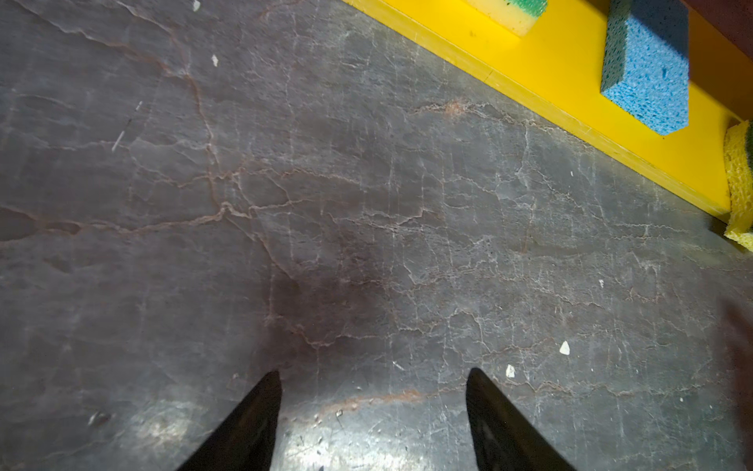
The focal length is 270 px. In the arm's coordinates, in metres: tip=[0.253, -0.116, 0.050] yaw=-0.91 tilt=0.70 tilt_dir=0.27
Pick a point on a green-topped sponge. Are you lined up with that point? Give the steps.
Green-topped sponge: at (521, 20)
Spot straight below the gripper: (344, 356)
Error right in the image ~ 0.111 m
Error up in the image ~ 0.197 m
Image right, in the arm's axes = (cos(yaw), sin(yaw)) = (cos(-0.91), sin(-0.91)) = (0.614, -0.790)
Image up, in the arm's axes = (-sin(yaw), cos(yaw)) = (0.790, 0.614)
Move = error right * image right + error up * image up = 0.111 * (0.614, -0.790) + 0.197 * (0.790, 0.614) = (0.224, 0.033) m
Target = tip + move = (0.253, -0.116) + (0.224, 0.033) = (0.477, -0.083) m
Distance to move = sqrt(0.224**2 + 0.033**2) = 0.226 m
Lined up (within 0.02 m)? 0.226 >= 0.02, so no
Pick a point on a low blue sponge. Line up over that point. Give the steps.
Low blue sponge: at (644, 75)
Spot straight below the gripper: (344, 356)
Error right in the image ~ 0.224 m
Error up in the image ~ 0.181 m
Image right, in the arm's axes = (cos(yaw), sin(yaw)) = (cos(-0.91), sin(-0.91)) = (0.614, -0.790)
Image up, in the arm's axes = (-sin(yaw), cos(yaw)) = (0.790, 0.614)
Move = error right * image right + error up * image up = 0.224 * (0.614, -0.790) + 0.181 * (0.790, 0.614) = (0.281, -0.066) m
Target = tip + move = (0.253, -0.116) + (0.281, -0.066) = (0.534, -0.182) m
Distance to move = sqrt(0.281**2 + (-0.066)**2) = 0.289 m
Lined up before the move (within 0.02 m)? 0.289 >= 0.02, so no
